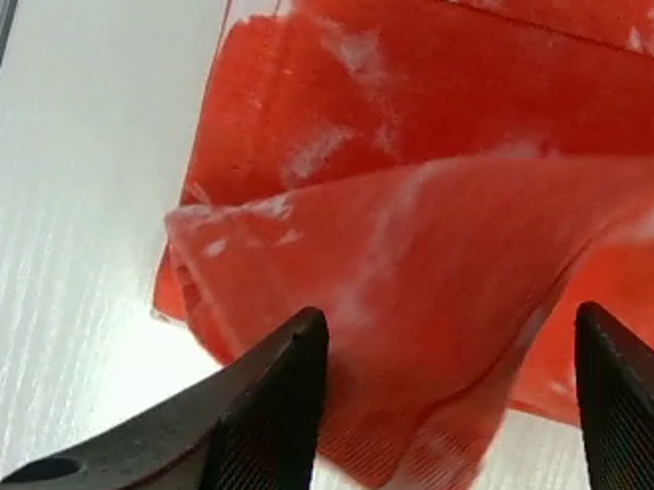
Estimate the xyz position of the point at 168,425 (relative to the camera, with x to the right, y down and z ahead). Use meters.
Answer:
(-0.018, 0.021, 0.093)

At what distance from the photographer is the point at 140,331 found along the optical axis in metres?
0.26

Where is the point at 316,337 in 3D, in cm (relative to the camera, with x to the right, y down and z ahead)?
(-0.2, 1.6, 13.9)

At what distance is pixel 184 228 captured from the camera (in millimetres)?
237

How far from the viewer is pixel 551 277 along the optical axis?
190mm

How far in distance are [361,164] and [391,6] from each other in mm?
50

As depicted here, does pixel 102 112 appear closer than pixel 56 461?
No

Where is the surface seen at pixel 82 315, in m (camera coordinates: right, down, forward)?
(-0.074, 0.022, 0.256)

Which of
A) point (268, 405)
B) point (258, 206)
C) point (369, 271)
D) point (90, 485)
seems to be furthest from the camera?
point (258, 206)

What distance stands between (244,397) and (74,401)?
17.4 centimetres

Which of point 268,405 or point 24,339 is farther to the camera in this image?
point 24,339

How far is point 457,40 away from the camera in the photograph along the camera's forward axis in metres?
0.24

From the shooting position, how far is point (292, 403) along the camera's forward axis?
4.66 inches

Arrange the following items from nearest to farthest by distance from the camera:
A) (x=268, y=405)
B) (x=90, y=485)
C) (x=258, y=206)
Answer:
(x=90, y=485) → (x=268, y=405) → (x=258, y=206)

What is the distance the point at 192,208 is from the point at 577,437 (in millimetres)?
147

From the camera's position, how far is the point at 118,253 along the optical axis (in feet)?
0.83

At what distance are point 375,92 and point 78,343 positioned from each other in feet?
0.40

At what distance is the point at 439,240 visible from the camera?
0.659ft

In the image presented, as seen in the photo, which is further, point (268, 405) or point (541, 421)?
point (541, 421)

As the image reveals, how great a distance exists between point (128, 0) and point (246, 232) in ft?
0.28

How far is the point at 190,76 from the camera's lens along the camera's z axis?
0.817 ft

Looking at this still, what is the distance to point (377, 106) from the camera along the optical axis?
0.811 feet
